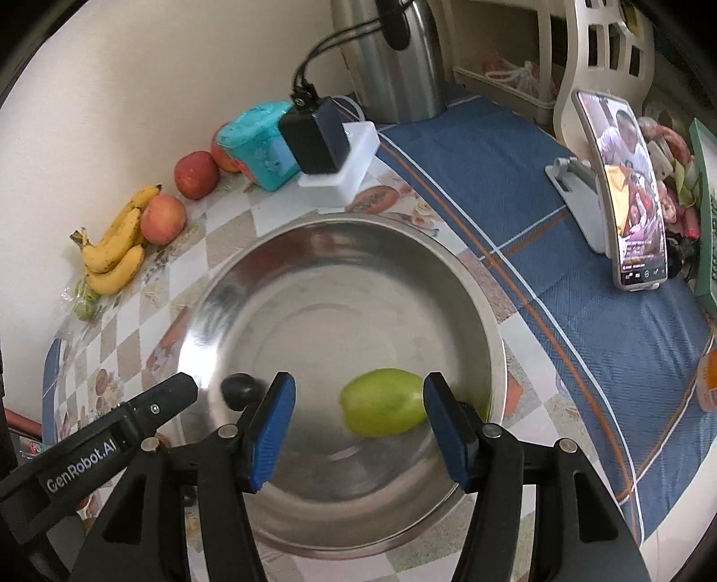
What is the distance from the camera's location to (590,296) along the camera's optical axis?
152 millimetres

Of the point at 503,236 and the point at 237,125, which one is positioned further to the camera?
the point at 237,125

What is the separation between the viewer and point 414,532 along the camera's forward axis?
0.337 feet

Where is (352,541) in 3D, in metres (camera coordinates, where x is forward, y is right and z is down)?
(0.111, -0.003, 0.129)

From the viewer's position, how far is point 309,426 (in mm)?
174

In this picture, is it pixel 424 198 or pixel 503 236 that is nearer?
pixel 503 236

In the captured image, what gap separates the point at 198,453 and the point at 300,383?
0.123m

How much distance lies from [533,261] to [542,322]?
0.164ft

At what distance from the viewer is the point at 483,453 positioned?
0.067m

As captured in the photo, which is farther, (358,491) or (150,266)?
(150,266)

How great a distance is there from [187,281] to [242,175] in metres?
0.175

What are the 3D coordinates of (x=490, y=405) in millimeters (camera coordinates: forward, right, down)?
(121, 67, 49)

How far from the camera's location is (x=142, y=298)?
289 mm

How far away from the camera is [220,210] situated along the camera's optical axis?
0.308 metres

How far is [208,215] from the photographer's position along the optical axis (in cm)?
31.3

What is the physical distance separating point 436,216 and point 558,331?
133 mm

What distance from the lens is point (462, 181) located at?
22.5 cm
